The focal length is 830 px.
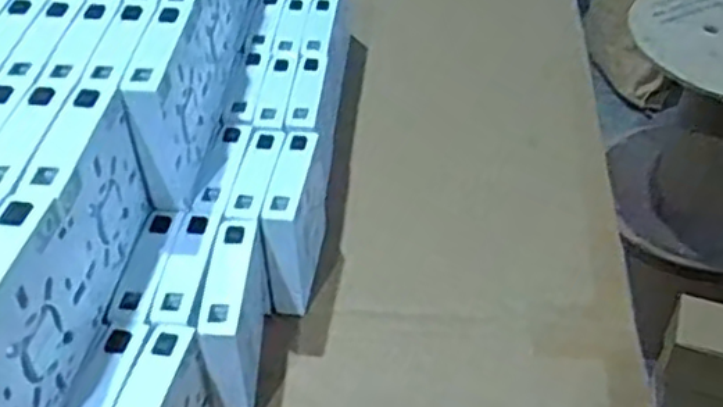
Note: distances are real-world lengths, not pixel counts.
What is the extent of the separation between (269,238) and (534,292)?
0.18 metres

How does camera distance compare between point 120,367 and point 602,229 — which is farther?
point 602,229

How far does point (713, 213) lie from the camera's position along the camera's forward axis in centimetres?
121.8

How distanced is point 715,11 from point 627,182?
308mm

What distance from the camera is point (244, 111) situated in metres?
0.57

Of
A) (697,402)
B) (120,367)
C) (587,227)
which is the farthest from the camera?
(697,402)

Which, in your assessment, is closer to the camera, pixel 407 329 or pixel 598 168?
pixel 407 329

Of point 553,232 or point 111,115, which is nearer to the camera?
point 111,115

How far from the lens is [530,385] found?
501 mm

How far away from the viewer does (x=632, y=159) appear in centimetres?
133.9

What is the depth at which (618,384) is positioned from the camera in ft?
1.63

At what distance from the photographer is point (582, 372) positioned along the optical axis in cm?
50.5

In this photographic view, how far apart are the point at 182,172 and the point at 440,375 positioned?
197mm

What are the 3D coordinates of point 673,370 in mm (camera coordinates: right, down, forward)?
(431, 230, 1111)

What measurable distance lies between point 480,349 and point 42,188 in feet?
0.91

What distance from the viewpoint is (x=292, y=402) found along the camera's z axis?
0.49 meters

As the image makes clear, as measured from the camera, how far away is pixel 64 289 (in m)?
0.39

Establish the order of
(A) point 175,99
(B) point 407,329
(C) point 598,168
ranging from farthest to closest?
(C) point 598,168
(B) point 407,329
(A) point 175,99

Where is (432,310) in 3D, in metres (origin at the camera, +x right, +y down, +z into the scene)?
(0.047, 0.071, 0.548)

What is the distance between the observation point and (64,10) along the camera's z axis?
490 millimetres

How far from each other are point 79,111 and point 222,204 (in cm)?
10.8

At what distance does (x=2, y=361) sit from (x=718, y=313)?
1.01m

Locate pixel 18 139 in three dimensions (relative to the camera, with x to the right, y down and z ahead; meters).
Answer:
(-0.160, -0.030, 0.401)
